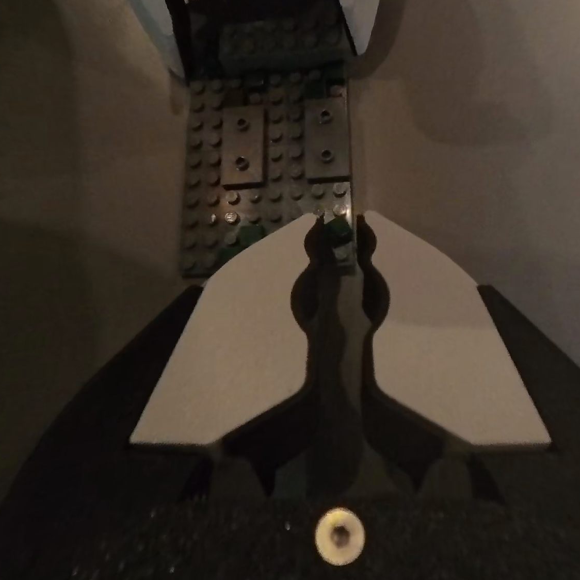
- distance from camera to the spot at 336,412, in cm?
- 14.5 centimeters
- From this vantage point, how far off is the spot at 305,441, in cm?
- 7.9 centimeters
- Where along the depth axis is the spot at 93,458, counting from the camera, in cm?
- 6.9 centimeters
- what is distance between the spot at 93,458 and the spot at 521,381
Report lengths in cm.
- 7.0 centimeters
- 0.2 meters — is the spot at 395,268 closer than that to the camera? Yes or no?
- Yes
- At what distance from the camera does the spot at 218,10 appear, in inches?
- 7.0 inches
